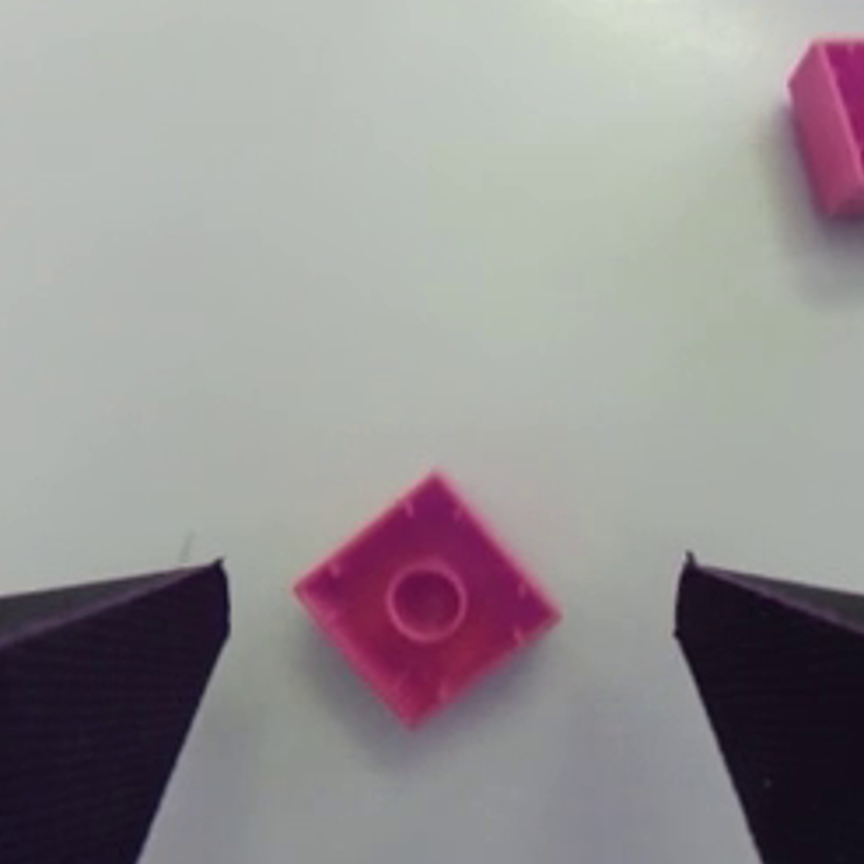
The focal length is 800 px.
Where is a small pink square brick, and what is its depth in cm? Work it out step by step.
Pixel: (425, 599)
Endpoints: (353, 662), (496, 544)
Span in the image = sqrt((496 - 353)^2 + (662 - 544)^2) = 185 px
Real span: about 3.0 cm
Depth = focal length * real span / span in the image = 800 * 3.0 / 185 = 13.0 cm
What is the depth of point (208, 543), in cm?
15.0
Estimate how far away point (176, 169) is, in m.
0.161
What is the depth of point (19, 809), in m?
0.059
